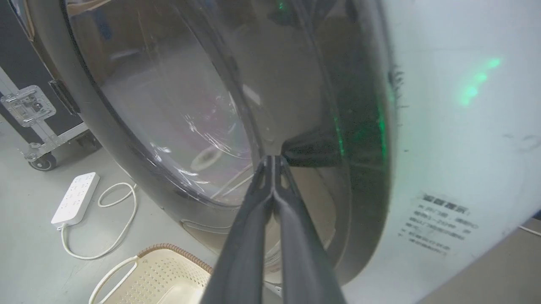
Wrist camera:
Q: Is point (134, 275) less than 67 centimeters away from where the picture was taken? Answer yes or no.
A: Yes.
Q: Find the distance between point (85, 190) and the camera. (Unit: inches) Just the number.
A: 31.3
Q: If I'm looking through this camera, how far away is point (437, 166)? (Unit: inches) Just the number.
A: 3.8
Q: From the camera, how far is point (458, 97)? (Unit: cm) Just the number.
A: 7.8
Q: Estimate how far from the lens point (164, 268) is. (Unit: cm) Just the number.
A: 49.6
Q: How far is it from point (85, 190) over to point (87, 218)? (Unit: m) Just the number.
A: 0.131
